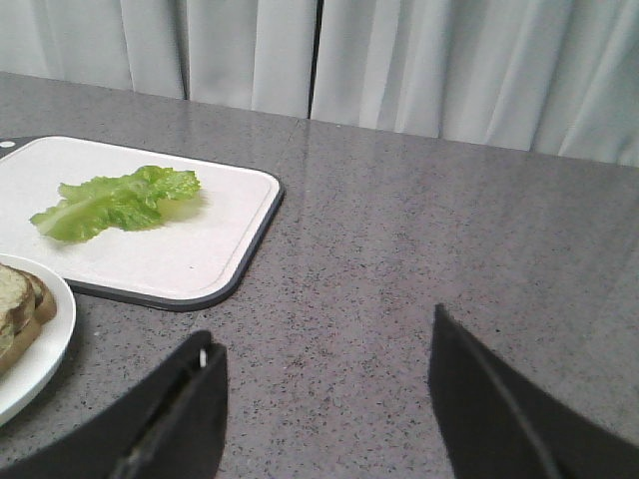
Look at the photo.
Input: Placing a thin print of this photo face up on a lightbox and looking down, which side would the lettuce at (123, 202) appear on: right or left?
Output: left
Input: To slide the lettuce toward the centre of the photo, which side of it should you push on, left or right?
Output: left
